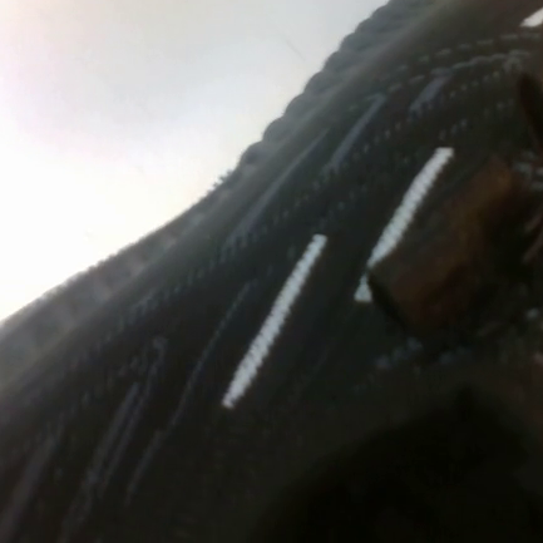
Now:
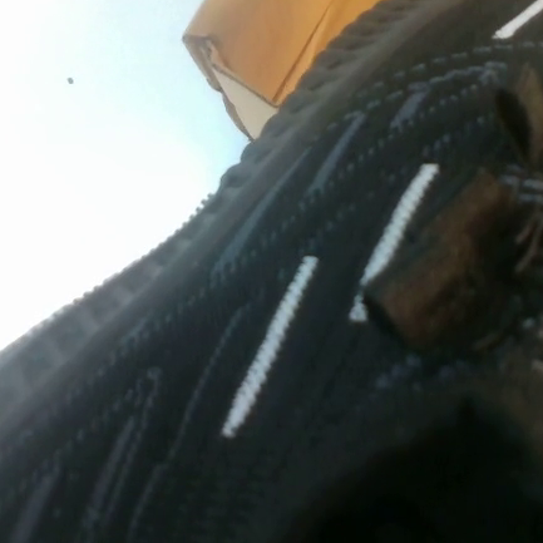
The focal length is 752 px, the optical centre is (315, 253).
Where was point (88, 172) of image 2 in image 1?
[263, 53]
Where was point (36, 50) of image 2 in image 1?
out of view
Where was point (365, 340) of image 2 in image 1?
moved
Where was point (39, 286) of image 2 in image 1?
[198, 169]
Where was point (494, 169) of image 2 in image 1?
moved
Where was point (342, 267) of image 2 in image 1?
moved
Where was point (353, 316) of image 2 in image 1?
moved
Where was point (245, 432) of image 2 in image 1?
moved
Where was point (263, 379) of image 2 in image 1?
moved
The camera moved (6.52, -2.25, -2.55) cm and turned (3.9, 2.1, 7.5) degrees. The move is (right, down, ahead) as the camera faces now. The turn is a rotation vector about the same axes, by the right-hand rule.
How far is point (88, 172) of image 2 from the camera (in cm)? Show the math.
Match in image 1: (263, 53)
Lens distortion: small
With the camera's turn undone = (263, 53) rotated by (-3.9, -2.1, -7.5) degrees = (214, 116)
Shift in x = 214 - 88 = 126 px
Pixels from centre = 214 - 315 = -101 px
Depth = (focal length * move right - pixels from centre * move ahead) / shift = (752 * 6.52 - (-101) * (-2.55)) / 126 = (4903.04 - 257.55) / 126 = 4645.49 / 126 = 36.9 cm
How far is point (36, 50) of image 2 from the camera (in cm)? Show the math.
Match in image 1: out of view, so can't triangulate
Estimated depth ~ 37.8 cm
